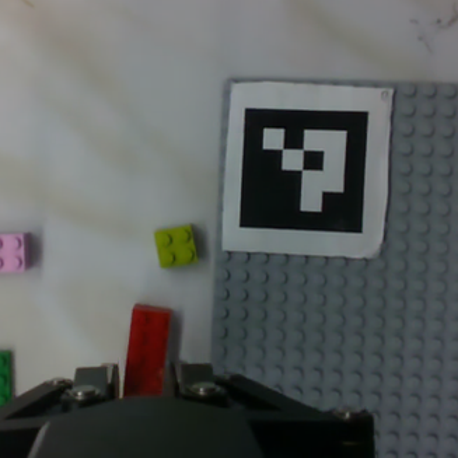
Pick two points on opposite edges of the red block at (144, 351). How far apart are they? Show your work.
True size ≈ 1.6 cm
Edges: (127, 349), (165, 354)
Apparent size = √((165 - 127)² + (354 - 349)²) = 38 px
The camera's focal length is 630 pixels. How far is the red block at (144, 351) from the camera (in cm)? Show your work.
Distance = focal length · true size / apparent size = 630 · 1.6 / 38 = 26.5 cm
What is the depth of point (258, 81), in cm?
26.7
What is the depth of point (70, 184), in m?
0.274
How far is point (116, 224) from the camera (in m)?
0.273
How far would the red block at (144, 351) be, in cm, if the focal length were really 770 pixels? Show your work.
Distance = focal length · true size / apparent size = 770 · 1.6 / 38 = 32.4 cm
